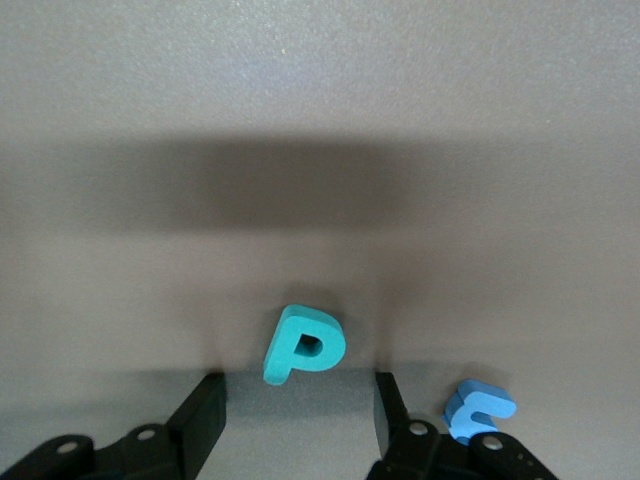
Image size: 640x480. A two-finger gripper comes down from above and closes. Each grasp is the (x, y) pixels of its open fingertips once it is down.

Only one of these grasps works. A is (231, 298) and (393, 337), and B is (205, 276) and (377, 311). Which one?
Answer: A

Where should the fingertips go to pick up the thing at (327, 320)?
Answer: [[234, 349], [371, 339]]

